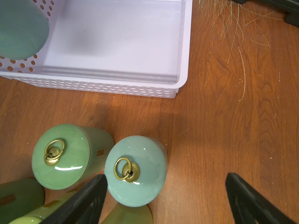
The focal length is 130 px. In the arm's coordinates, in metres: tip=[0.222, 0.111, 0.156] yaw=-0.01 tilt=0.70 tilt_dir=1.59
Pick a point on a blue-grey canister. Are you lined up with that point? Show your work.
Blue-grey canister: pixel (136, 170)
Going straight down, the gripper lands at: (170, 158)
Error right in the picture ≈ -0.039 m
Error up in the picture ≈ -0.003 m
Picture right, in the arm's axes = (cos(yaw), sin(yaw)) = (cos(-0.01), sin(-0.01)) = (1.000, -0.010)
Picture up, in the arm's axes = (-sin(yaw), cos(yaw)) = (0.010, 1.000)
Move = error right × picture right + error up × picture up = -0.039 × (1.000, -0.010) + (-0.003) × (0.010, 1.000) = (-0.039, -0.003) m
Goal = tip + move = (0.222, 0.111) + (-0.039, -0.003) = (0.183, 0.108) m
Length of the move = √((-0.039)² + (-0.003)²) = 0.039 m
Lined up (within 0.02 m)? 0.039 ≥ 0.02, so no
